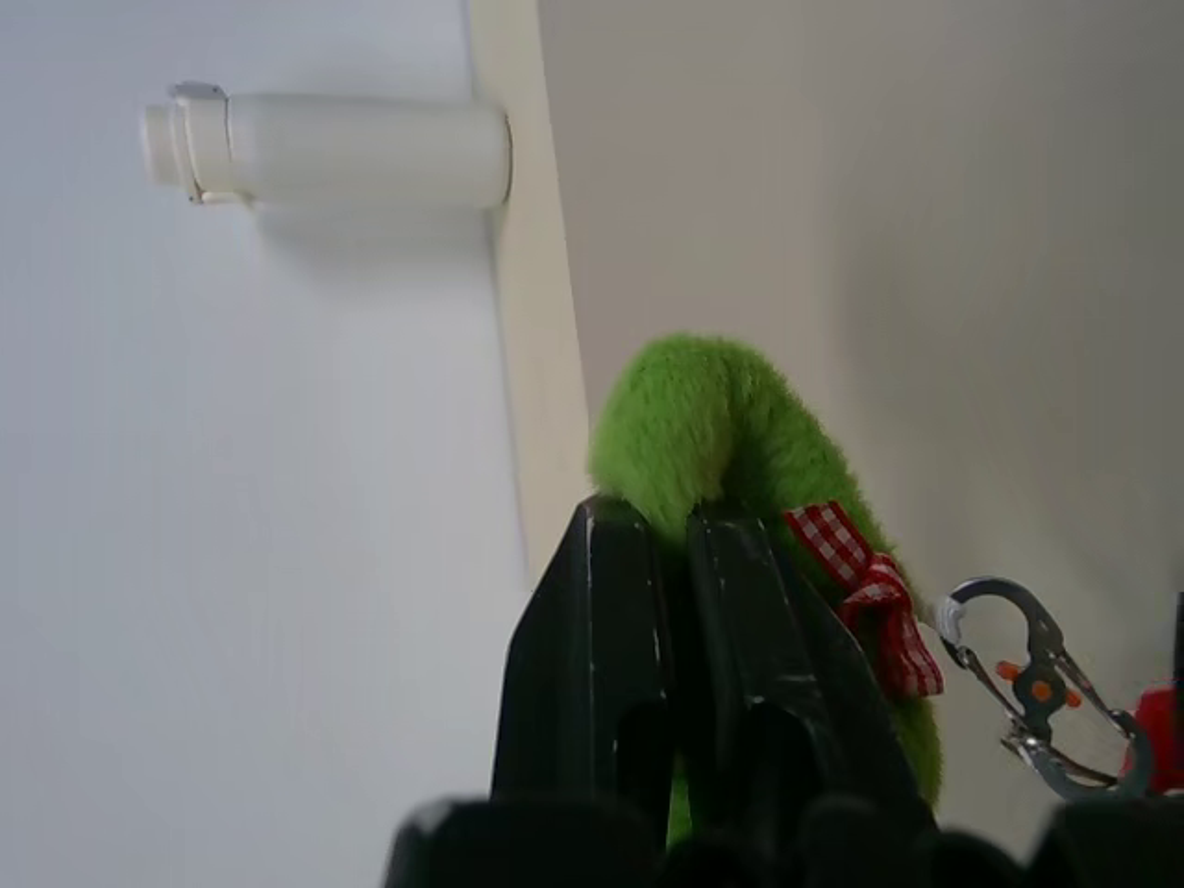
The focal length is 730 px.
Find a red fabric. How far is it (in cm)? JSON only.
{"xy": [870, 574], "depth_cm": 9.3}
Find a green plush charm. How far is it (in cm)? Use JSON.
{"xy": [705, 424], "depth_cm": 9.3}
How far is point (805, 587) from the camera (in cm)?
7.2
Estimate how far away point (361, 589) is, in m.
0.607
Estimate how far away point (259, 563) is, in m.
0.593
